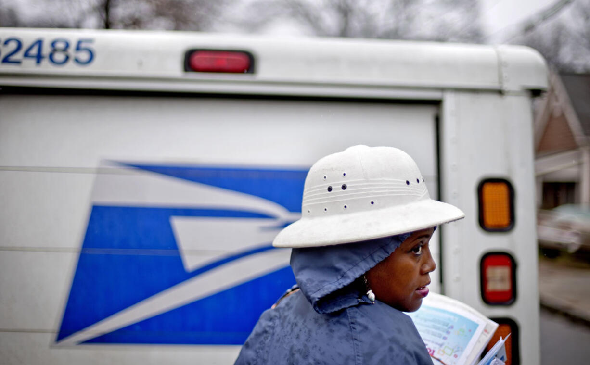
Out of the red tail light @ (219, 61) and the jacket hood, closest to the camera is the jacket hood.
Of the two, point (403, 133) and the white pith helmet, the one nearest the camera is the white pith helmet.
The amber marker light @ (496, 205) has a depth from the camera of 1.39 m.
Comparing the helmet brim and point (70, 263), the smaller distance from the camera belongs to the helmet brim.
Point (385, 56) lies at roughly 1.41 m from the camera.
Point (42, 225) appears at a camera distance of 1.36 m.
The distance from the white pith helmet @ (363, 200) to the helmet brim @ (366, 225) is 0.06 m.
